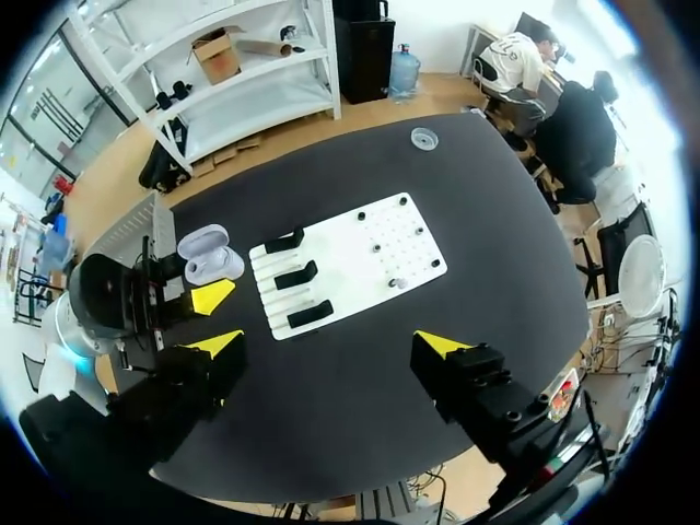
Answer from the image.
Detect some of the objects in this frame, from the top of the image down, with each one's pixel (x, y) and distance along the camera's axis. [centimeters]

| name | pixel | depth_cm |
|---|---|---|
| blue water jug | [405, 67] | 119.6 |
| white metal shelf | [266, 105] | 132.9 |
| cardboard box | [255, 140] | 136.0 |
| cardboard box | [229, 152] | 135.2 |
| cardboard box | [207, 164] | 134.7 |
| black plastic part | [292, 242] | 35.7 |
| white perforated board | [369, 256] | 36.3 |
| black plastic part | [284, 281] | 33.5 |
| black plastic part | [325, 308] | 31.2 |

